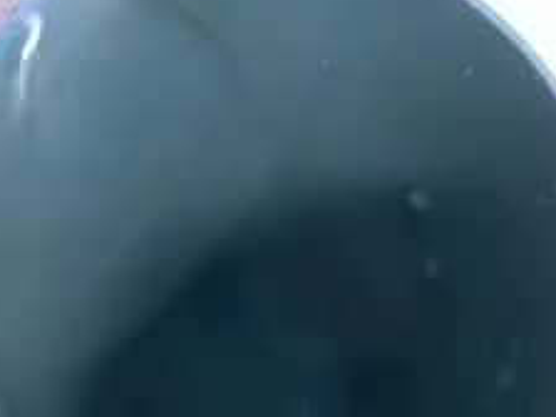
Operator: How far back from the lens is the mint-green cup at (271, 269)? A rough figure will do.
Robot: 5 inches
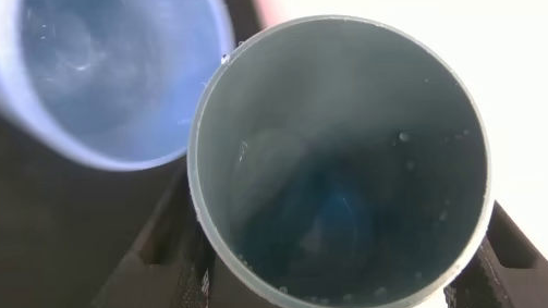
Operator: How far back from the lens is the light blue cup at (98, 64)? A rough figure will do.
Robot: 8 inches
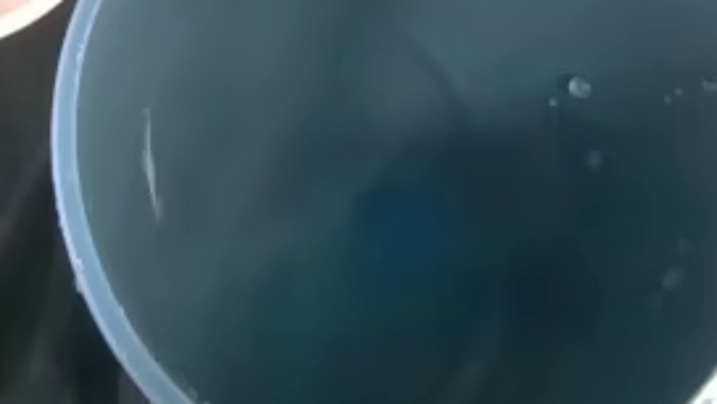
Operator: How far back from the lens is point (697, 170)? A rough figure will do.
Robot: 4 inches
